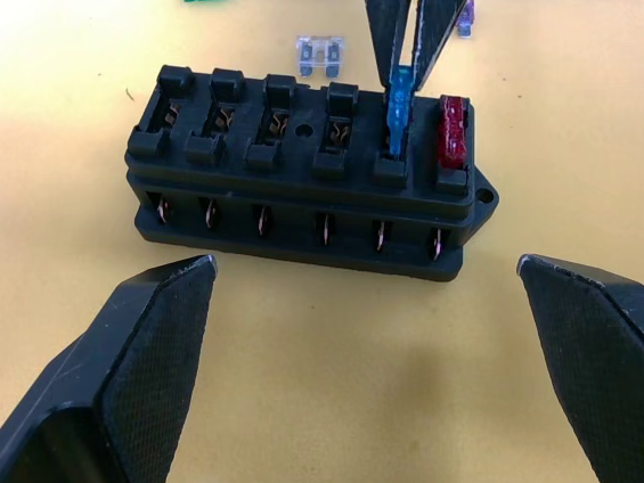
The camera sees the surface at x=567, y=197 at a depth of 14 cm.
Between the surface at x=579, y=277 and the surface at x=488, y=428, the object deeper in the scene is the surface at x=488, y=428.
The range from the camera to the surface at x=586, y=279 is 8 cm.
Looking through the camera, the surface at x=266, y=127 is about 12 cm away.
